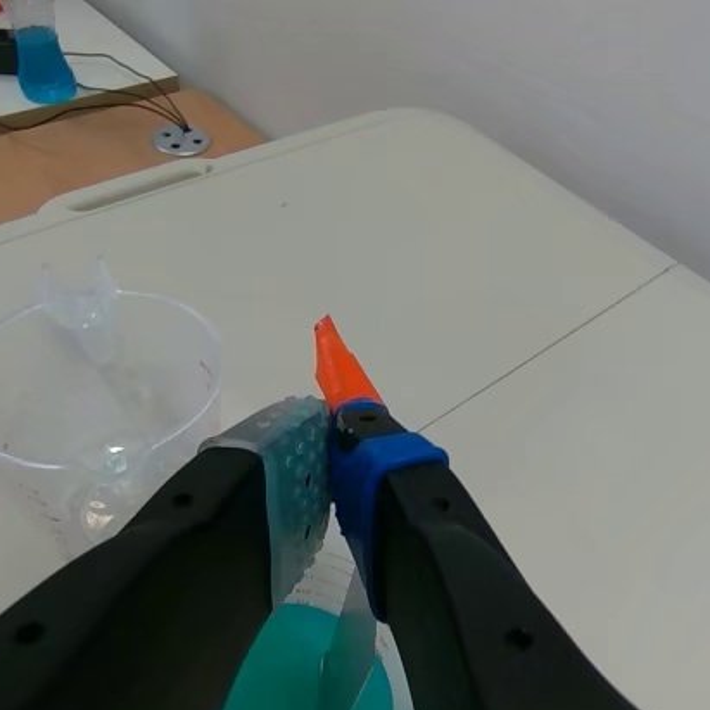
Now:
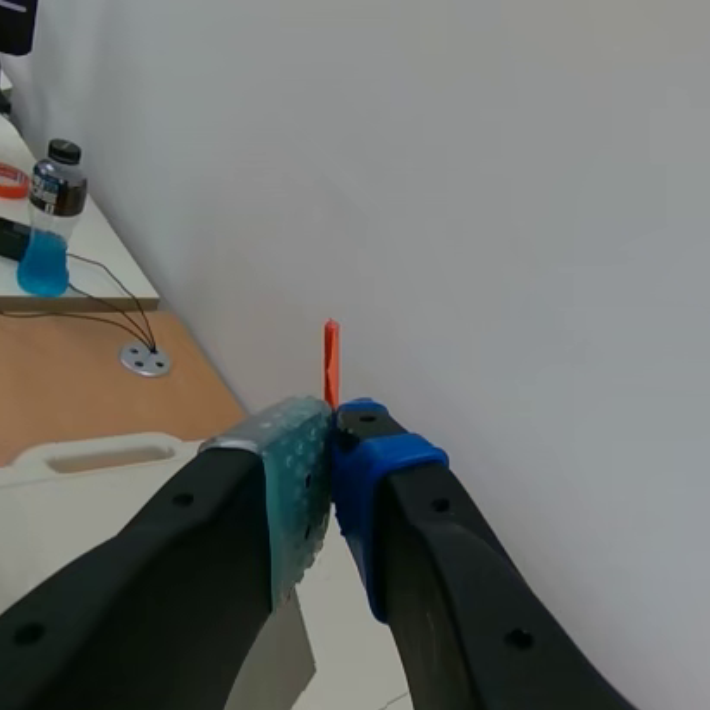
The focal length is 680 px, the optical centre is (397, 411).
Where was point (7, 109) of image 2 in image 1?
out of view
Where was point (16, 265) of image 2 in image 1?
[16, 78]
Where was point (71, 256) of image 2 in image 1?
[69, 54]
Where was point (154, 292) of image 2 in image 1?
[170, 71]
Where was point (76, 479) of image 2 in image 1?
[107, 216]
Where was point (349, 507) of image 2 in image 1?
on the gripper
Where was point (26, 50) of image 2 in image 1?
out of view
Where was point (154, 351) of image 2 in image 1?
[188, 129]
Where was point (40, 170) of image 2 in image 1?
out of view
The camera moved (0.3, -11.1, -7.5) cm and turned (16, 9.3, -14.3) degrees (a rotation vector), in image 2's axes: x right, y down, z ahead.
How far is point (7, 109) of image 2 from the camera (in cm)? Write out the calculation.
Same point in image 1: out of view, so can't triangulate
Depth by eye ≈ 137.8 cm
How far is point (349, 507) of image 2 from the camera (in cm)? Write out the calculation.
Same point in image 1: it moves with the camera, so can't triangulate
Depth by eye ≈ 11.6 cm
